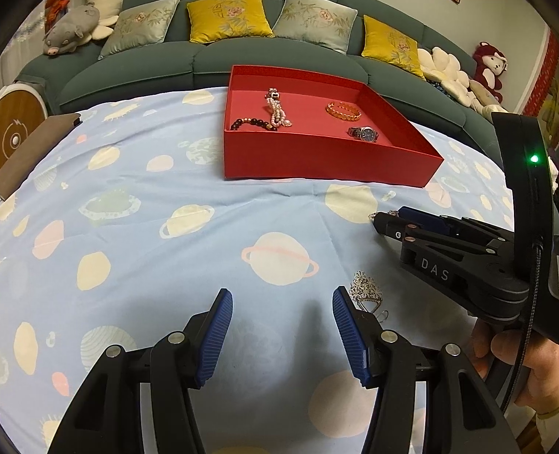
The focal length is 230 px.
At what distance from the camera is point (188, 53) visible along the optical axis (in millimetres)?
642

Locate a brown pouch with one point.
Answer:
[33, 145]

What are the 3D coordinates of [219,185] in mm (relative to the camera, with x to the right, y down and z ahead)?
(-52, -36, 192)

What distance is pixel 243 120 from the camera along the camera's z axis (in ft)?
0.84

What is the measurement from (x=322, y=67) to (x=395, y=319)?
902mm

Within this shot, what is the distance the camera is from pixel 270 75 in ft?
1.04

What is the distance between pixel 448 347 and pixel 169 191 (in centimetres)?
21.6

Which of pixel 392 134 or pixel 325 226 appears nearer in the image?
pixel 325 226

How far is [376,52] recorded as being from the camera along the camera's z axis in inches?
35.49

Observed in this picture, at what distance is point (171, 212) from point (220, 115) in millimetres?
171

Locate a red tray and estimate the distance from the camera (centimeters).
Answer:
(319,163), 19.5 centimeters

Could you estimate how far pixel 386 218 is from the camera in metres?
0.17

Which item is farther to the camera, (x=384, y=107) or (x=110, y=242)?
(x=384, y=107)

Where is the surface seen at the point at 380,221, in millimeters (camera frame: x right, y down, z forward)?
(86, -5, 180)

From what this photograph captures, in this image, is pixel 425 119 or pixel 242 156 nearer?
pixel 242 156

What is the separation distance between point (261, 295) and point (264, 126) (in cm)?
20.3

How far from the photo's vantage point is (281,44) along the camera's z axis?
756 millimetres

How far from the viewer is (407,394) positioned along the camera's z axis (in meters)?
0.04

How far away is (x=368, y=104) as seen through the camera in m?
0.34
